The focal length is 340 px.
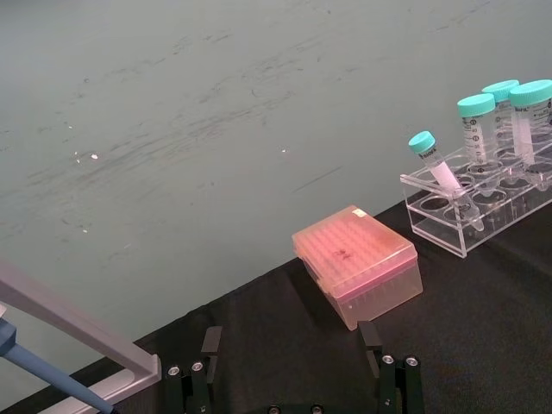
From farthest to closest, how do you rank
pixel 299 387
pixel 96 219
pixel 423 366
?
pixel 96 219
pixel 299 387
pixel 423 366

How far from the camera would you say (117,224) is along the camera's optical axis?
636 mm

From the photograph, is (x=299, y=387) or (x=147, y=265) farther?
(x=147, y=265)

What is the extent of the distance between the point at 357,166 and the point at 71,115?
1.828 feet

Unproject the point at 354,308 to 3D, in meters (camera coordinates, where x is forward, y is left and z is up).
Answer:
(0.295, -0.068, -0.093)

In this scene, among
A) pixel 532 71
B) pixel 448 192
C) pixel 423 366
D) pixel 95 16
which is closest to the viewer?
pixel 423 366

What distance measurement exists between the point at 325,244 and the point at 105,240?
0.476 meters

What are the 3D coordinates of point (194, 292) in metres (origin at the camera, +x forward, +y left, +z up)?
(0.727, 0.177, -0.195)

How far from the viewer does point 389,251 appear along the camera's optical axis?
29.8cm

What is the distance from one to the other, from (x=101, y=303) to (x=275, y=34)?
0.619 meters

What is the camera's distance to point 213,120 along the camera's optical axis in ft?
2.069

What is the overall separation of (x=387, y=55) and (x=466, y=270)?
0.527m

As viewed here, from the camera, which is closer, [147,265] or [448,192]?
[448,192]

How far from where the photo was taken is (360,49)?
2.207 ft

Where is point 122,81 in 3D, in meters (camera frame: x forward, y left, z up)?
(0.568, 0.260, 0.203)

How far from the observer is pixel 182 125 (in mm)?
617

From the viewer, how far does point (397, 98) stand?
730 mm

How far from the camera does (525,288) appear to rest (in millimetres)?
278

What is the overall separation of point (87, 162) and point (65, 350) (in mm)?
396

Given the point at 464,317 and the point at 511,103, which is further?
the point at 511,103

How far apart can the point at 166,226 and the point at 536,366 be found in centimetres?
59.1

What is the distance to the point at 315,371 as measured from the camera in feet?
0.923

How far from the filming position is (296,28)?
625mm
